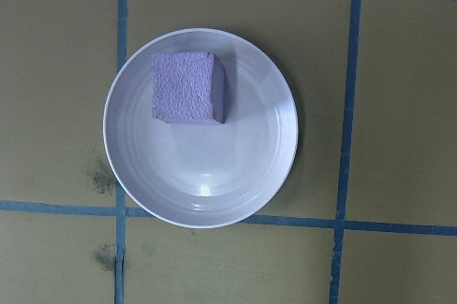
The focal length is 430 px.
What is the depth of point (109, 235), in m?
0.482
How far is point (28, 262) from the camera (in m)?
0.492
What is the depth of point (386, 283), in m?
0.471
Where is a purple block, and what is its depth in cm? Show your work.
Position in the image: (188, 93)
Edges: (188, 52), (188, 123)
Span in the image = 123 - 52 = 71 px
True span ≈ 6.2 cm
Depth = focal length * true span / span in the image = 430 * 6.2 / 71 = 37.5 cm
